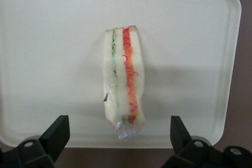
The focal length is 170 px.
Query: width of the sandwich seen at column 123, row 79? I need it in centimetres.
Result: 5.9cm.
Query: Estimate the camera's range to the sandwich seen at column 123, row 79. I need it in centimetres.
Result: 23.3cm.
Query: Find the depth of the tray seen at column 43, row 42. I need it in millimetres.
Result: 264mm.
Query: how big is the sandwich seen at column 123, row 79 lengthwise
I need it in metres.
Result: 0.155m.
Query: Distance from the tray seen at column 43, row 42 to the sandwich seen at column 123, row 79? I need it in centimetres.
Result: 13.8cm.
